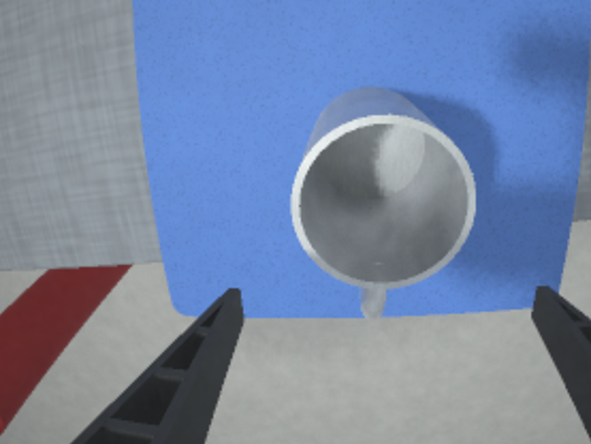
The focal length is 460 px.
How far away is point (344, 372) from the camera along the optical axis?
1451 millimetres

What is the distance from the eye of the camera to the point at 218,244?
28.6 cm

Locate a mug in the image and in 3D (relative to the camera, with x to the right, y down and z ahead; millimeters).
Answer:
(380, 195), at (49, -15, 259)

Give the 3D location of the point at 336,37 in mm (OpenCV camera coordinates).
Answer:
(20, -100, 231)

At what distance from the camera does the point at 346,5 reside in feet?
0.73

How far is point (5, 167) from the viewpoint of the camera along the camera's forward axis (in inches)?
11.28

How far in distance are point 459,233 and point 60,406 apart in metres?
2.06

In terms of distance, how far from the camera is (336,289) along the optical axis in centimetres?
29.0

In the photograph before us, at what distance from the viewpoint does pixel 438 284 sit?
28.2 cm

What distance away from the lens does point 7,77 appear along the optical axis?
0.26 meters

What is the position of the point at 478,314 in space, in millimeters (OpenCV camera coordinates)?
(566, 296, 1321)

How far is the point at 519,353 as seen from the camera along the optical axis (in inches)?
53.83
